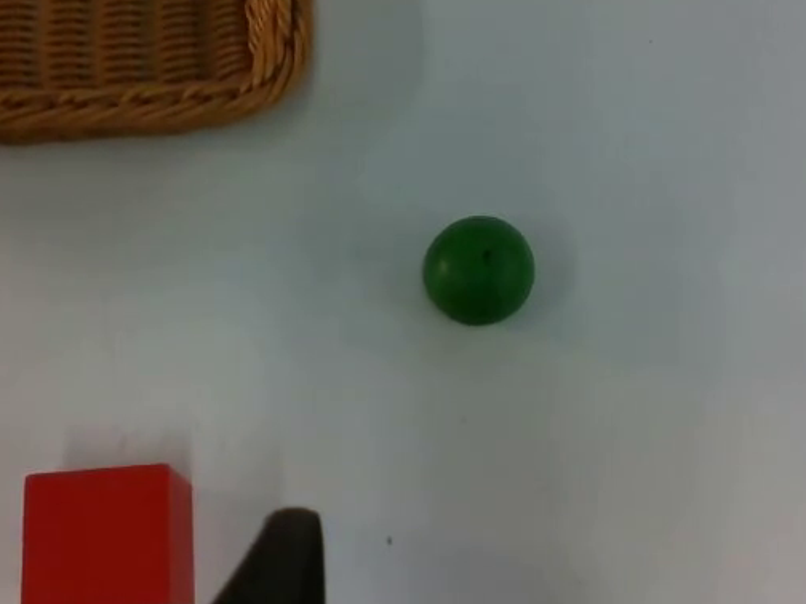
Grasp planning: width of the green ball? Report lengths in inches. 1.7 in.
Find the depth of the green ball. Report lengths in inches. 14.9 in.
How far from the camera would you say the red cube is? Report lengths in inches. 13.0 in.
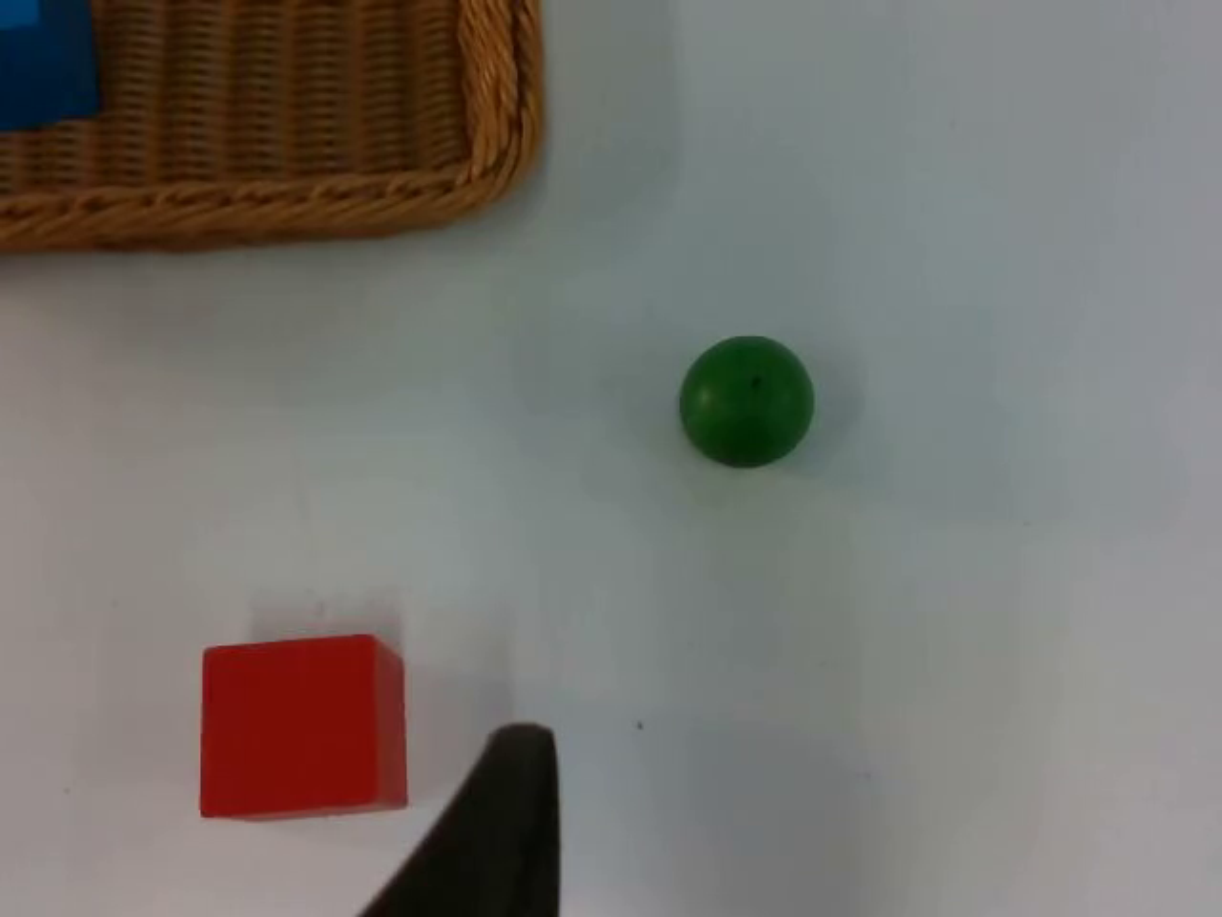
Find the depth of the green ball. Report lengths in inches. 14.7 in.
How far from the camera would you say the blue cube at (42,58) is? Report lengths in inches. 15.5 in.
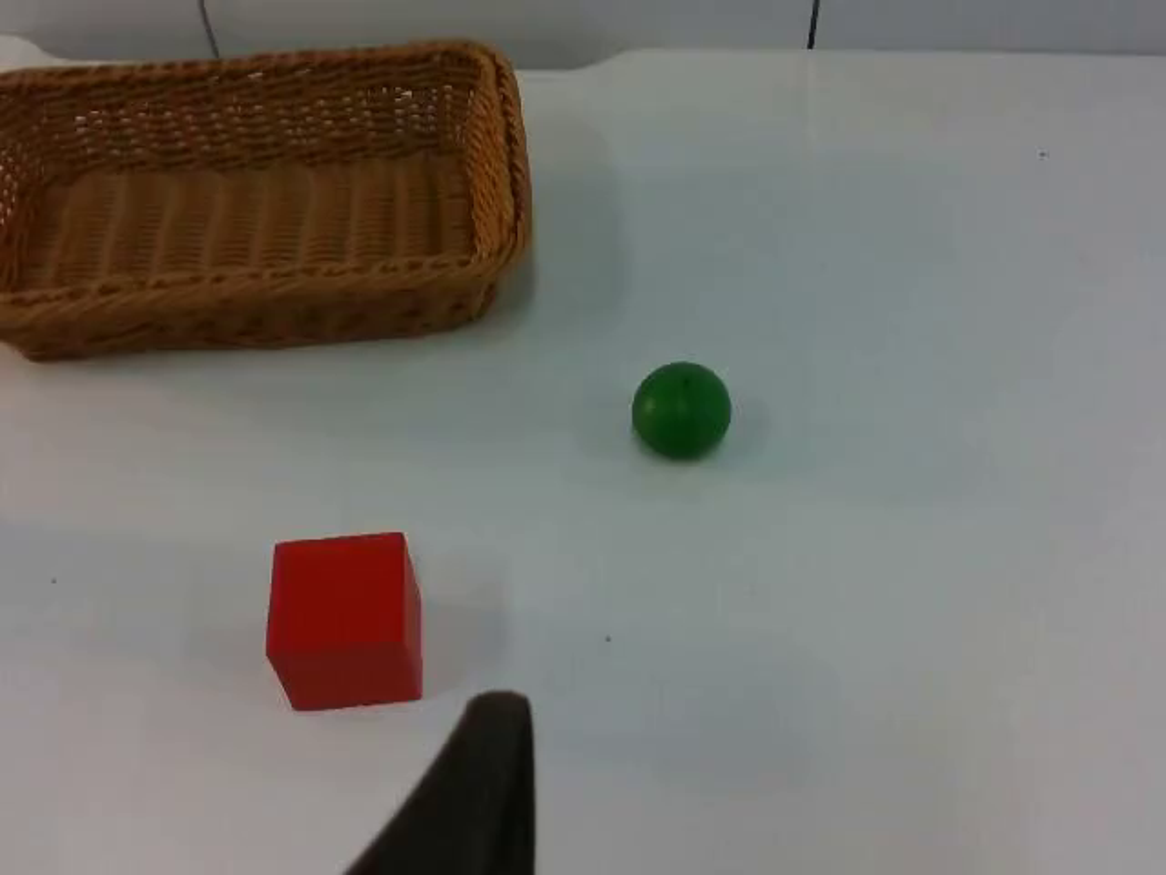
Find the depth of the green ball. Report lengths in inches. 19.0 in.
